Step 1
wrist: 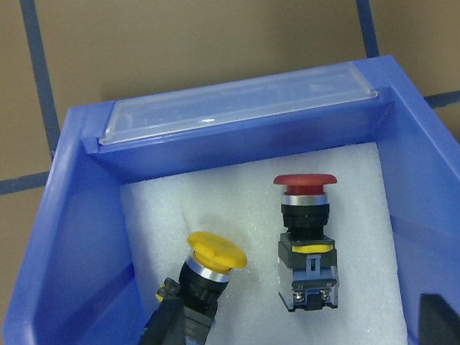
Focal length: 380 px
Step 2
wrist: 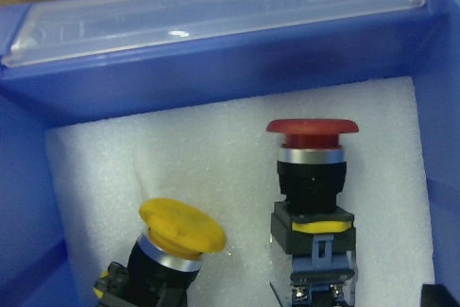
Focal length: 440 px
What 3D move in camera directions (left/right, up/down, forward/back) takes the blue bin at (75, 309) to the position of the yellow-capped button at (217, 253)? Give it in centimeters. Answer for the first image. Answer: 5.9 centimeters right, 1.6 centimeters up and 4.2 centimeters forward
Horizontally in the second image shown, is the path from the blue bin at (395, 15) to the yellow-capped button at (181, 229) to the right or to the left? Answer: Left
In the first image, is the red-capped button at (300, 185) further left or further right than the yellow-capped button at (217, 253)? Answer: Right
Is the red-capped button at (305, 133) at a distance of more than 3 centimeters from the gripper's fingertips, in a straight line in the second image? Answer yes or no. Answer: Yes
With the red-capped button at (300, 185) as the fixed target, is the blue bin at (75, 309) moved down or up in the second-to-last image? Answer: Up
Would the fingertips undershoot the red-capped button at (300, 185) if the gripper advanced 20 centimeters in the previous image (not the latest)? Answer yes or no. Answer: No
